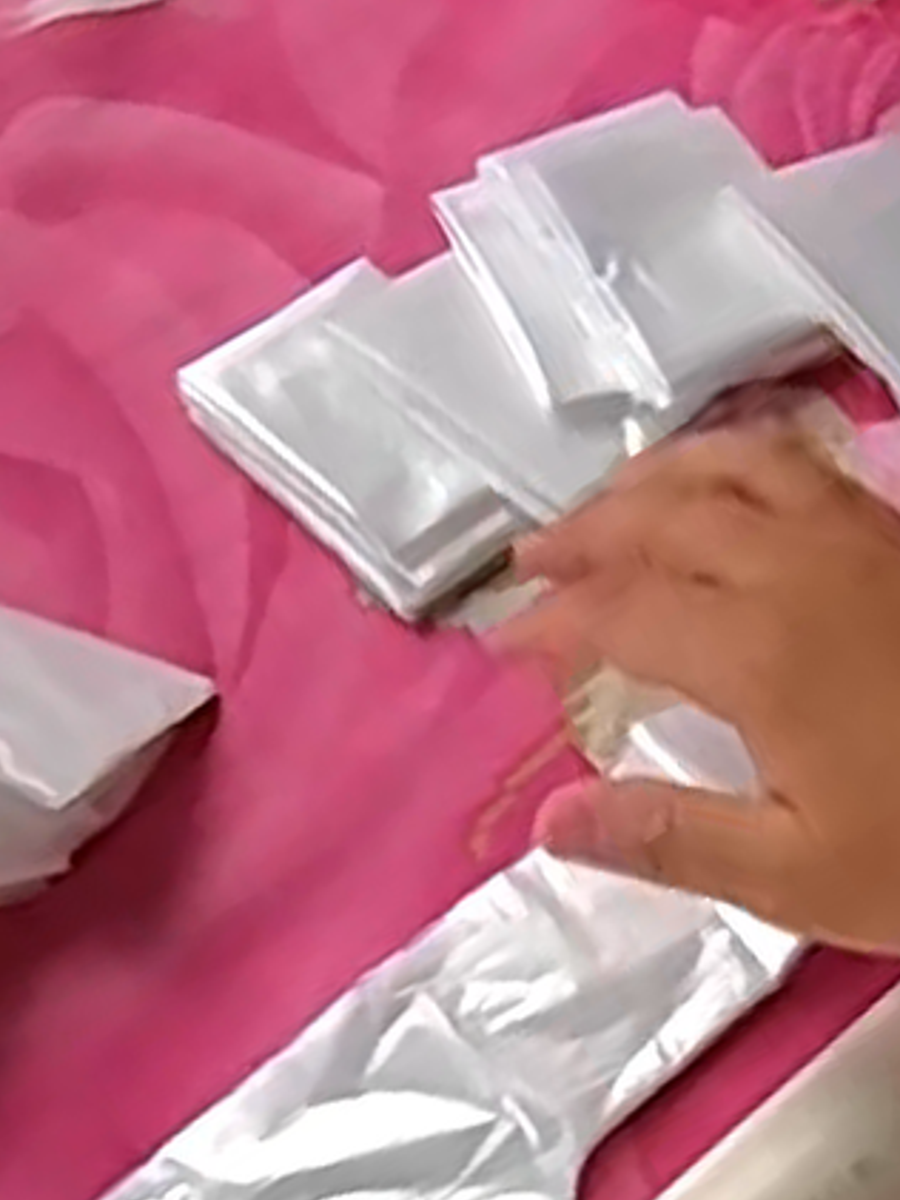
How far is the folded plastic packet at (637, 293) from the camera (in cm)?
52.0
